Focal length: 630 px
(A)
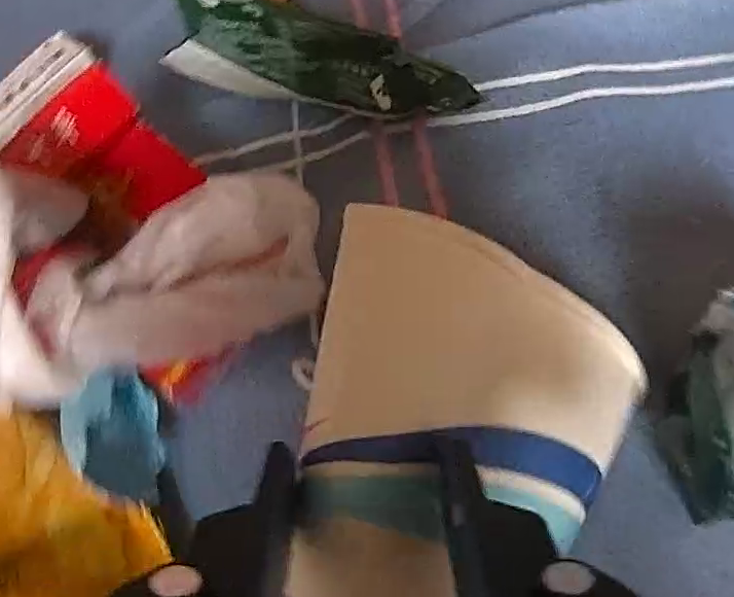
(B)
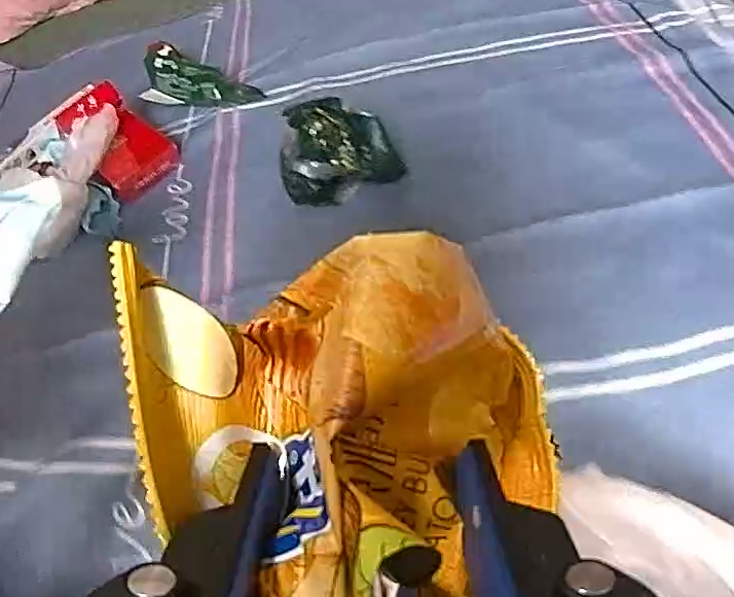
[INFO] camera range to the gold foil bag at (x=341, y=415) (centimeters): 11
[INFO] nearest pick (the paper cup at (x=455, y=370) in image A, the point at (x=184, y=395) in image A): paper cup at (x=455, y=370) in image A
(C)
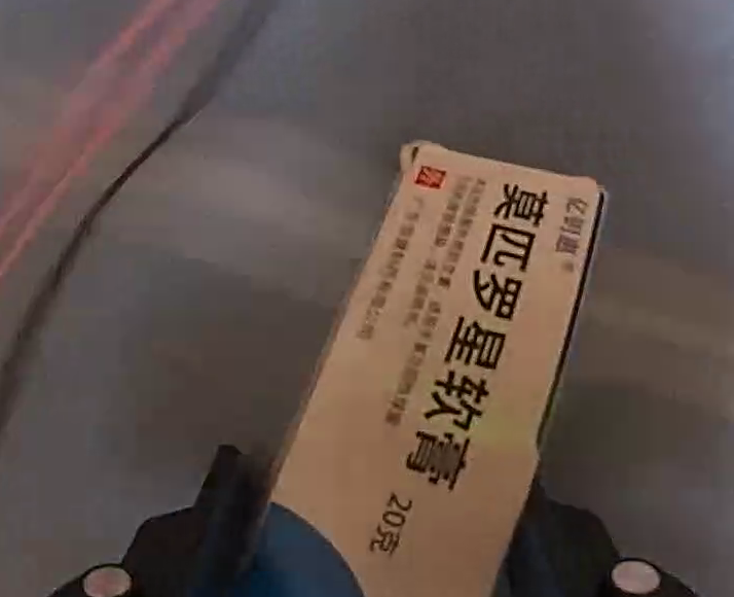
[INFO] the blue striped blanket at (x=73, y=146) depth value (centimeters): 18
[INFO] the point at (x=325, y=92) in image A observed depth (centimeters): 23
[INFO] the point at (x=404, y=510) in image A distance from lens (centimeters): 12
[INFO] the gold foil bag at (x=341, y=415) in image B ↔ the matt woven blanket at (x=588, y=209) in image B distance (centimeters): 28
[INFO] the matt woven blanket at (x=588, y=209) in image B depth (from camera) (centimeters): 35
